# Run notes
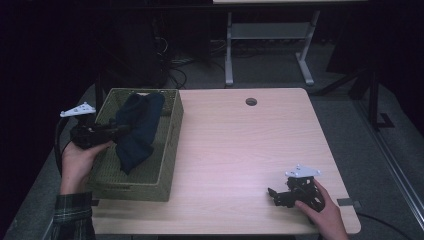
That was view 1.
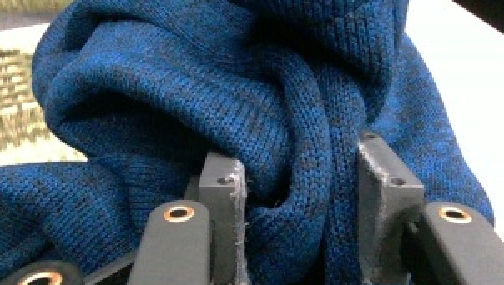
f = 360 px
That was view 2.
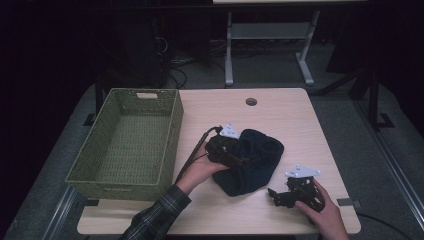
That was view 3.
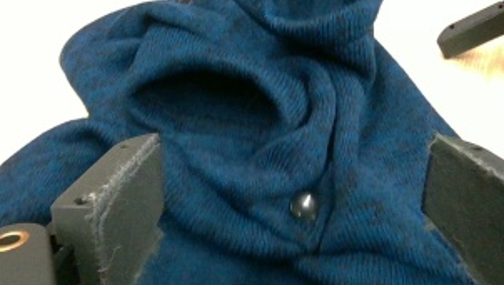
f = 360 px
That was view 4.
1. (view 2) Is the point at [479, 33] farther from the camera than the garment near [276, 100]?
Yes
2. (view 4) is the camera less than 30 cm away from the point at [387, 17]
Yes
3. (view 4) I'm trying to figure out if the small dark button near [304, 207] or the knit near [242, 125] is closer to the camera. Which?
Closer: the small dark button
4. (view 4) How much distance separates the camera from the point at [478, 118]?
Around 22 cm.
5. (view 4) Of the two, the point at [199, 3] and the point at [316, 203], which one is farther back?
The point at [199, 3] lies farther out.
